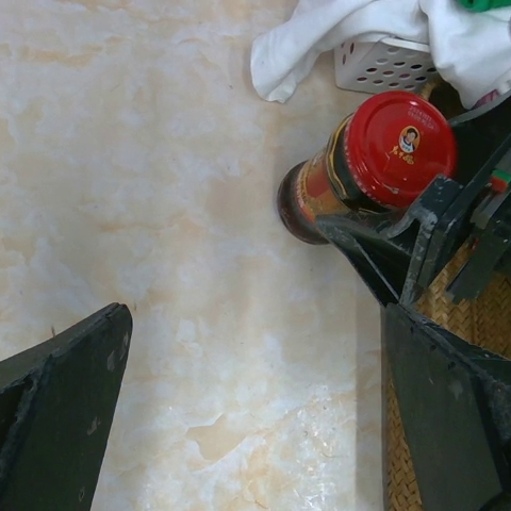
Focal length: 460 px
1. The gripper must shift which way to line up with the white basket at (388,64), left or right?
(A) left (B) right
B
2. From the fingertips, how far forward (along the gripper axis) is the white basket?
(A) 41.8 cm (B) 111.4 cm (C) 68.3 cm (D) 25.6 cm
D
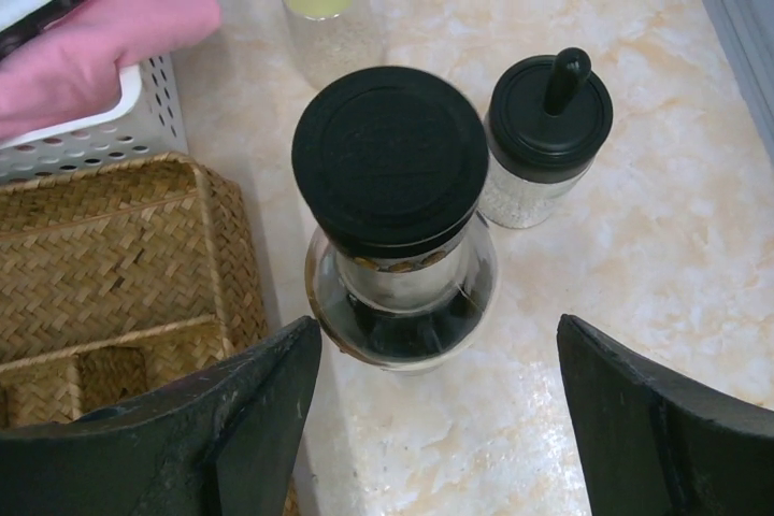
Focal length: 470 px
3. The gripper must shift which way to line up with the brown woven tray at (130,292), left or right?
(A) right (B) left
B
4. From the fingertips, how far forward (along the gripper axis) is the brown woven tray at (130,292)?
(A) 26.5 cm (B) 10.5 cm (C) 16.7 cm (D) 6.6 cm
B
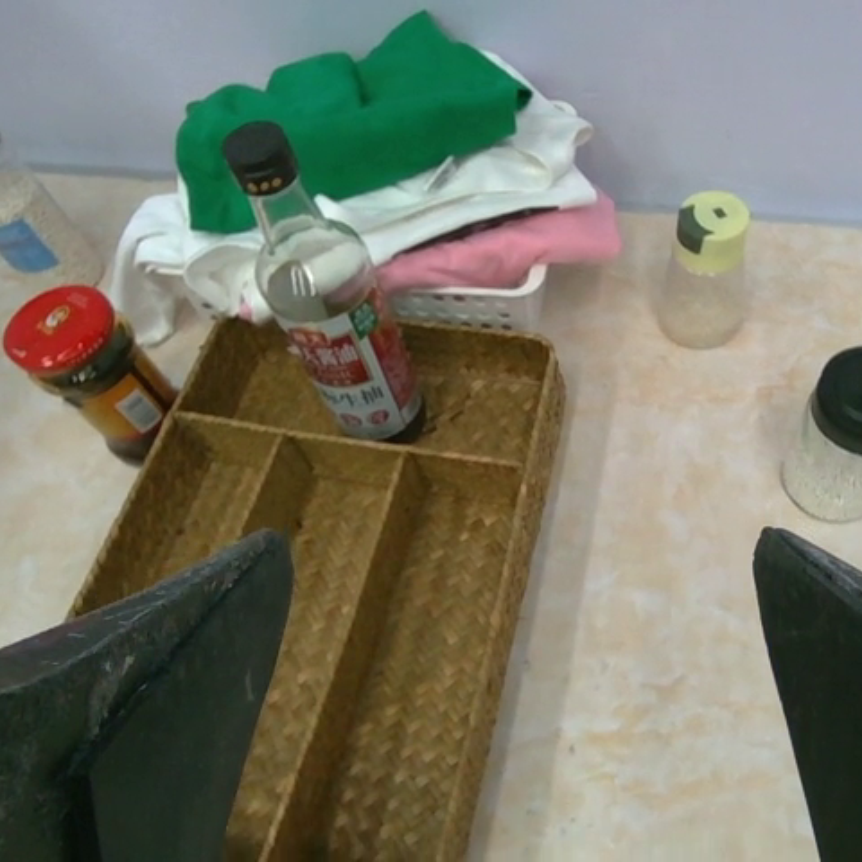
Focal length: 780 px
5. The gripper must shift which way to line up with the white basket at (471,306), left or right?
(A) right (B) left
B
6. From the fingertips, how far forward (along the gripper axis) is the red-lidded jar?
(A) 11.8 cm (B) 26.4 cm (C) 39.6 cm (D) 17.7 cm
B
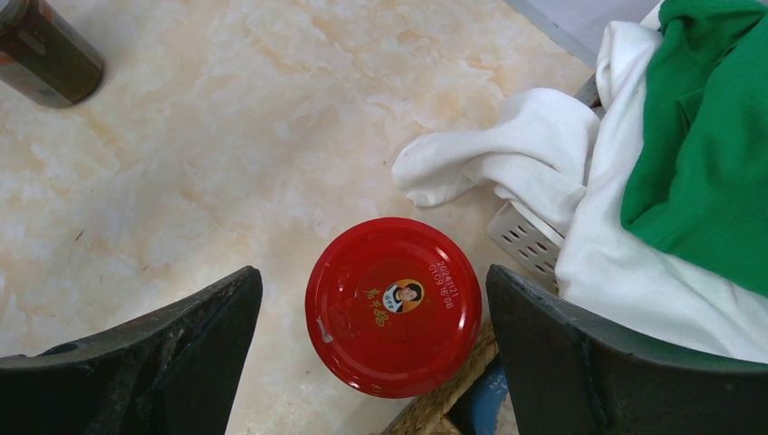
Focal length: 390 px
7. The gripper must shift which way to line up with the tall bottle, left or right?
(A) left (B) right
A
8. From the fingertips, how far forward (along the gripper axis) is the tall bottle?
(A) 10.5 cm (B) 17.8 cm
B
